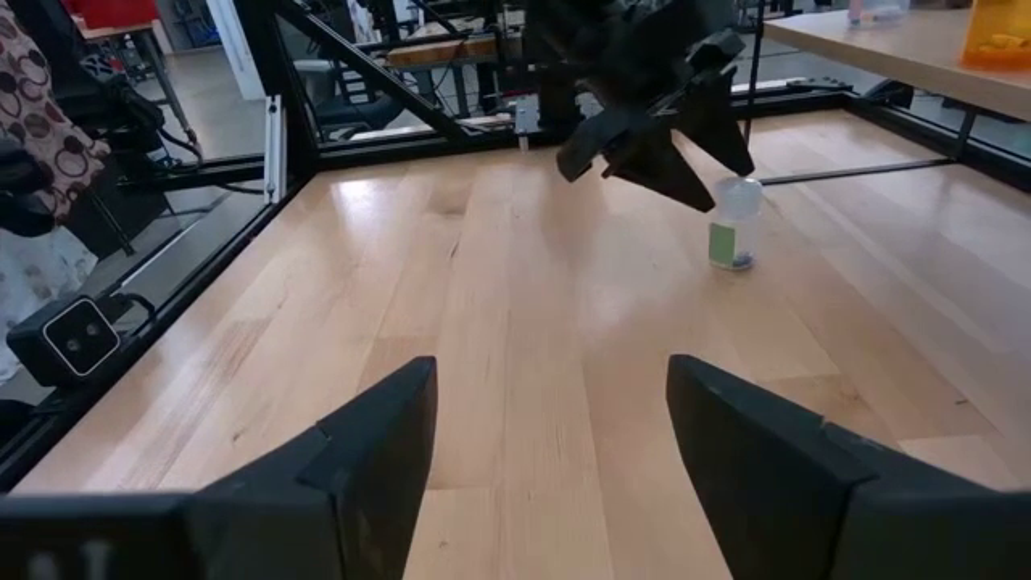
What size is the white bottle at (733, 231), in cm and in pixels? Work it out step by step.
Real size ≈ 6.4 cm
Edges: (730, 267), (739, 178)
Apparent size = √((739 − 730)² + (267 − 178)²) = 89 px
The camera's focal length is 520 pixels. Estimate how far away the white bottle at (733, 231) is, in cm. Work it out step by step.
Depth = focal length × real size / apparent size = 520 × 6.4 / 89 = 37.4 cm
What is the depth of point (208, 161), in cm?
77.5
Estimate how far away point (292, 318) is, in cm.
41.0
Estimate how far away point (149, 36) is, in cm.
329.0
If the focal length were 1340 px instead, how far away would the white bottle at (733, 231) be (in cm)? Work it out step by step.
Depth = focal length × real size / apparent size = 1340 × 6.4 / 89 = 96.4 cm
